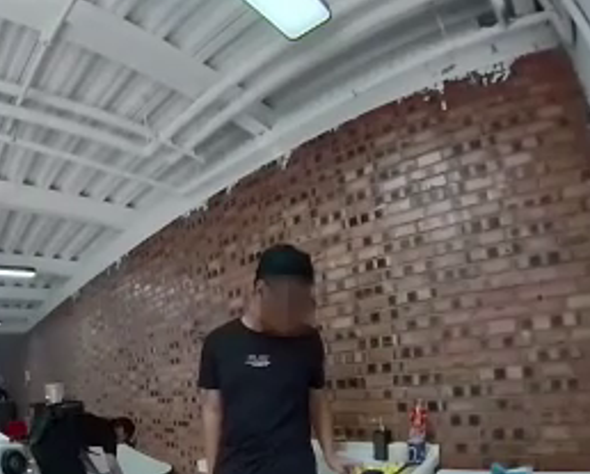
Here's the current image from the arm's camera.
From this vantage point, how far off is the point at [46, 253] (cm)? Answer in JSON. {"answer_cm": 395.1}
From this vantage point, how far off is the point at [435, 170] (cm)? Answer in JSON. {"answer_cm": 155.4}
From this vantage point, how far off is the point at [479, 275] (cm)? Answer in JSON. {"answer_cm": 131.4}
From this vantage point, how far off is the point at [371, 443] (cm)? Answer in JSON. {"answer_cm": 135.8}
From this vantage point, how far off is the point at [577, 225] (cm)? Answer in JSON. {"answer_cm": 113.7}
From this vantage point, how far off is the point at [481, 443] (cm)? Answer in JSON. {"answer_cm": 109.5}
